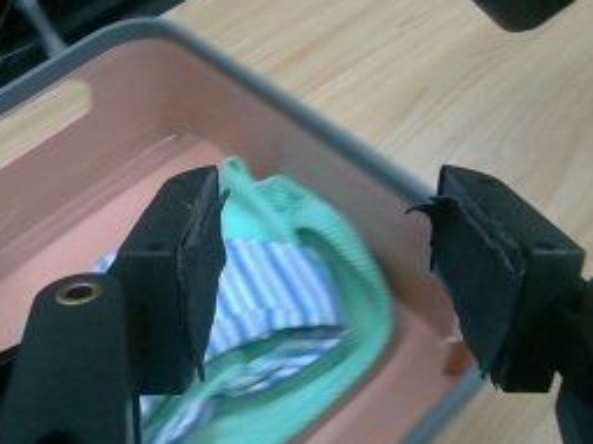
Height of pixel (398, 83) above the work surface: 0.0 centimeters
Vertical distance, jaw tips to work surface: 14.9 centimeters
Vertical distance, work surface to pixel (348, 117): 0.0 centimeters
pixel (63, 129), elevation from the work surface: 5.3 centimeters
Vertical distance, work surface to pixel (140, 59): 6.7 centimeters
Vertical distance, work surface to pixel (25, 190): 3.4 centimeters
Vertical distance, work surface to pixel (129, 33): 8.4 centimeters
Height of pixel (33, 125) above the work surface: 6.4 centimeters
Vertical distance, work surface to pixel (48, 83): 8.1 centimeters
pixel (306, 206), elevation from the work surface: 3.8 centimeters
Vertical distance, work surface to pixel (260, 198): 3.5 centimeters
